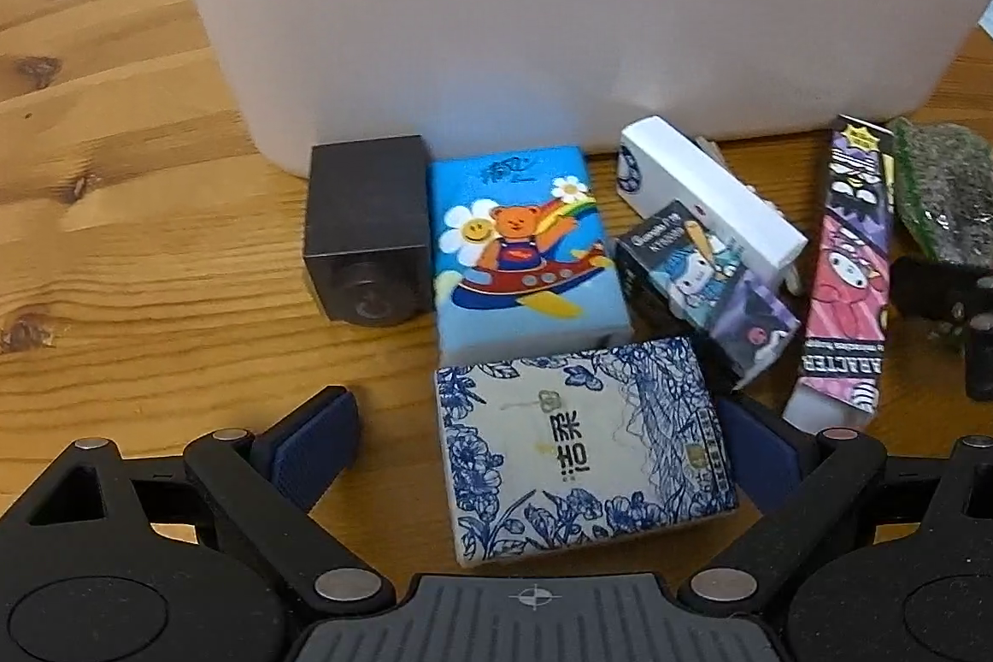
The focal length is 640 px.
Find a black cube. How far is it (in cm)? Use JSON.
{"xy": [368, 233], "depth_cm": 15.6}
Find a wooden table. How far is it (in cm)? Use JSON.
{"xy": [69, 165], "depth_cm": 20.5}
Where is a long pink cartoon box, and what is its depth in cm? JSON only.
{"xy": [847, 276], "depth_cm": 16.5}
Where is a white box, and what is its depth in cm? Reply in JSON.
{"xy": [710, 199], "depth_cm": 17.0}
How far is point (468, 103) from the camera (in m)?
0.171
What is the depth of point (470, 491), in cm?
12.8
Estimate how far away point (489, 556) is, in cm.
12.2
